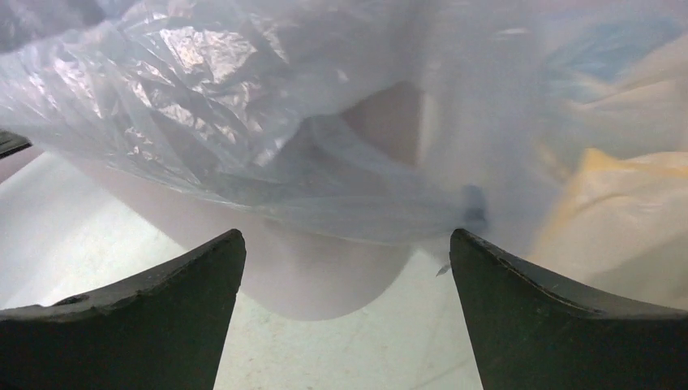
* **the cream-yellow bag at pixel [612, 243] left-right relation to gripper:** Right.
